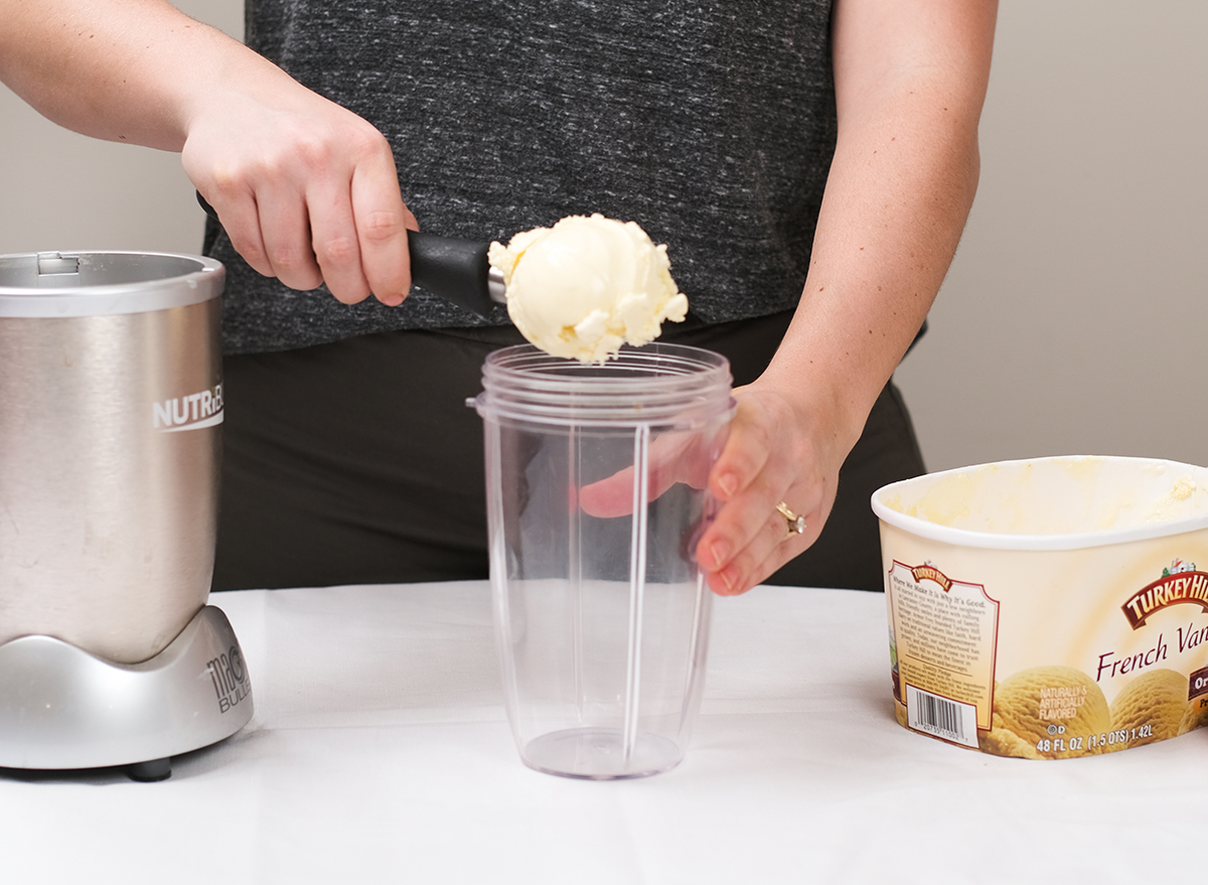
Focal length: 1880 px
How far is the black scoop handle near (441, 267) from me, looking through this camera?
About 29.6 inches

How far is the ice cream scoop near (556, 284) from me, looking through this camera?
About 28.1 inches

How far is the clear plastic blender cup near (602, 552) from me, looking through this camera?
About 29.4 inches

Estimate which is larger: the ice cream scoop near (556, 284) or the black scoop handle near (441, 267).
The ice cream scoop

How long is the clear plastic blender cup near (602, 552) in reality?
About 6.5 inches

Could you tell me the width of the ice cream scoop near (556, 284)?
About 2.0 inches

Can you measure the ice cream scoop near (556, 284) to the clear plastic blender cup near (602, 552)?
About 4.3 inches

